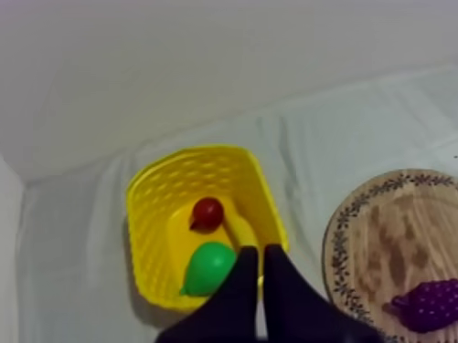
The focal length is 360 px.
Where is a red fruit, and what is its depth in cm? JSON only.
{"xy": [207, 212], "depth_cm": 52.8}
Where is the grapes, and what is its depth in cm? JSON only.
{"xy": [434, 303], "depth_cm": 40.3}
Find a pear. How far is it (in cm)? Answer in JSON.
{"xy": [210, 267], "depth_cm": 44.8}
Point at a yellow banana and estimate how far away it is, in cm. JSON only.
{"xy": [240, 231], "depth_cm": 53.1}
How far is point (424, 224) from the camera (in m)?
0.500
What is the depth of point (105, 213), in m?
0.617
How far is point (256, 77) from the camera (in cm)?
64.5
